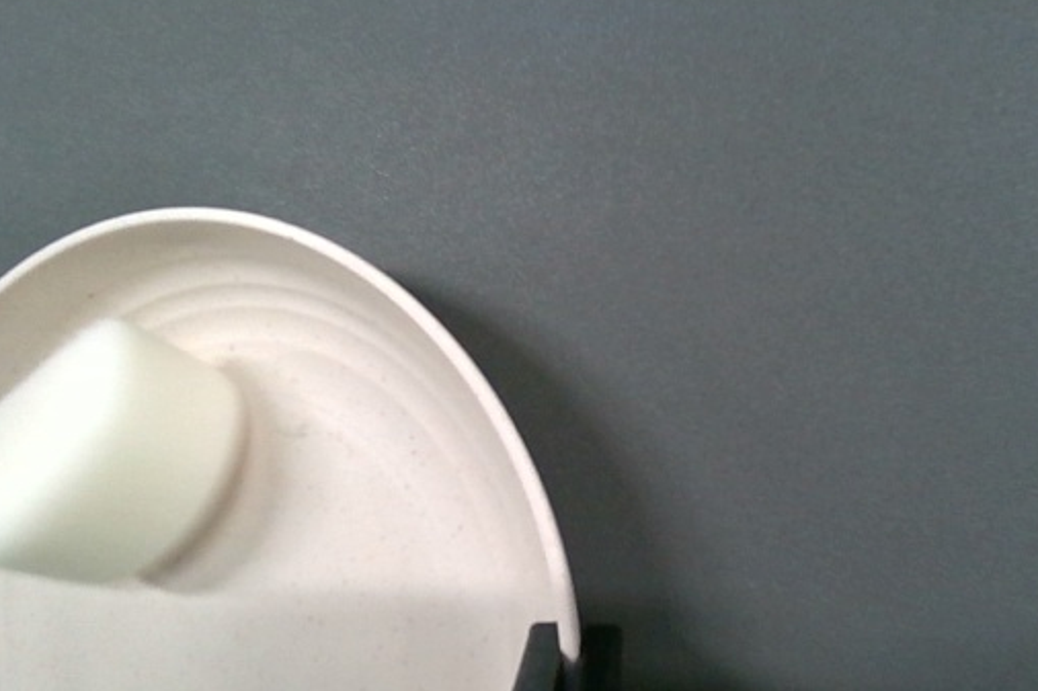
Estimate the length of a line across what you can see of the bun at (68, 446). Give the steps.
Real span ≈ 5.0 cm
Edges: (12, 390), (173, 550)
Span in the image = √((173 − 12)² + (550 − 390)²) = 227 px
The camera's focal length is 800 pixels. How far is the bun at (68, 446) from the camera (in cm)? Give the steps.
Depth = focal length × real span ÷ span in the image = 800 × 5.0 ÷ 227 = 17.6 cm
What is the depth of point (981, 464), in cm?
15.5
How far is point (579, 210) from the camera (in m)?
0.17
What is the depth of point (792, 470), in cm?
16.4
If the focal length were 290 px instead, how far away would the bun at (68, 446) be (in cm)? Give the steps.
Depth = focal length × real span ÷ span in the image = 290 × 5.0 ÷ 227 = 6.4 cm
